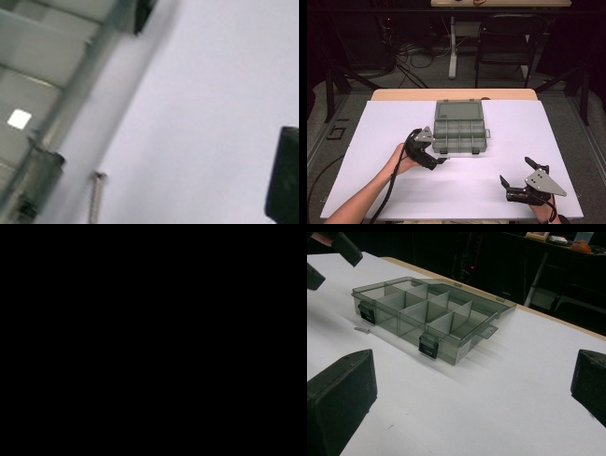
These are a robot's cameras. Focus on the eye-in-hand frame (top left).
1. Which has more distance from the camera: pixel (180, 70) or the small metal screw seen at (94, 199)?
pixel (180, 70)
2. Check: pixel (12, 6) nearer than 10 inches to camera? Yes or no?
yes
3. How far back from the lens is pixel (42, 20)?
The depth is 8.6 inches.
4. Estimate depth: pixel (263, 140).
7.9 inches, roughly.
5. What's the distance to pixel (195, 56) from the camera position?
It's 8.7 inches away.
